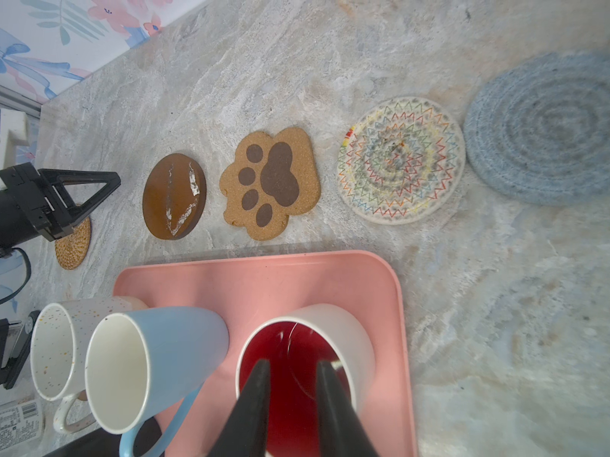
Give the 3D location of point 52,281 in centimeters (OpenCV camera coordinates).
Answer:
(-46.6, 9.1, 45.3)

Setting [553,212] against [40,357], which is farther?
[40,357]

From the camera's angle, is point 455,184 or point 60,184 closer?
point 455,184

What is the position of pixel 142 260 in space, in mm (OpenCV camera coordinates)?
(-235, 43, 361)

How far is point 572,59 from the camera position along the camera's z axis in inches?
7.57

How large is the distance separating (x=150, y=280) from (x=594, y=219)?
442 mm

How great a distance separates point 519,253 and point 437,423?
134 millimetres

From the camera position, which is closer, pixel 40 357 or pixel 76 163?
pixel 40 357

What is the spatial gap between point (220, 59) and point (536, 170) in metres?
0.370

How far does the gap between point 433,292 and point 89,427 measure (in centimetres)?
48.8

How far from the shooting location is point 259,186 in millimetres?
294

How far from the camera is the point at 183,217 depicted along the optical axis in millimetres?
325

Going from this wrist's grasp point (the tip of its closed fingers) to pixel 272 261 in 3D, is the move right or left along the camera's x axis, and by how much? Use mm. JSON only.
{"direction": "left", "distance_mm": 32}

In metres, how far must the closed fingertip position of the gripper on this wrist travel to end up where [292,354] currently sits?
0.155

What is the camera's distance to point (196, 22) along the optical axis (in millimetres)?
382

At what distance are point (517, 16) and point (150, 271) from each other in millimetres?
456

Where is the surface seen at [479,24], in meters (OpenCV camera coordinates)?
(0.147, -0.161, 0.223)

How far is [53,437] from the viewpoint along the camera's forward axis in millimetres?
399

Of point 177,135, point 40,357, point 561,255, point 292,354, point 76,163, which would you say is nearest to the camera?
point 561,255

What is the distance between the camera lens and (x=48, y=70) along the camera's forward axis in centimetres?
49.6

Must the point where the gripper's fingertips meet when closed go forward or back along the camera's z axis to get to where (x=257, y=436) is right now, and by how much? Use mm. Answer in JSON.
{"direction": "back", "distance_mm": 28}

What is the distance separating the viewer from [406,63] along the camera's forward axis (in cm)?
24.4

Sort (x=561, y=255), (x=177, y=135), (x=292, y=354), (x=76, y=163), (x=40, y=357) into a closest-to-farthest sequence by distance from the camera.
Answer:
(x=561, y=255)
(x=292, y=354)
(x=40, y=357)
(x=177, y=135)
(x=76, y=163)

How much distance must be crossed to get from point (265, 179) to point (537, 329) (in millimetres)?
261

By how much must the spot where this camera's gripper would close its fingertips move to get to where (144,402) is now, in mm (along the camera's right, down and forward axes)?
(-112, 66, 85)

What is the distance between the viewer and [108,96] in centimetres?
46.1

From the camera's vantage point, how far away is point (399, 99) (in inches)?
9.26
